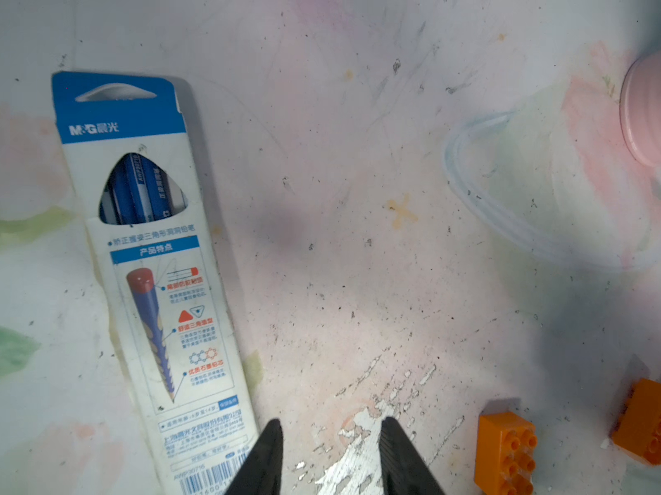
Need depth of the pencil pack at x=150, y=266 from the camera. Answer in centimeters.
12.6cm
Guess how far point x=300, y=406 is from the lens. Answer in centimeters.
16.1cm
Can you measure the pencil pack at x=150, y=266 to point x=101, y=410 (centimeters)?
7.4cm
I'd like the distance from the camera to point x=626, y=112. Answer in centimeters.
24.1cm
Point x=574, y=420 or point x=27, y=329: which one is nearer the camera?
point x=27, y=329
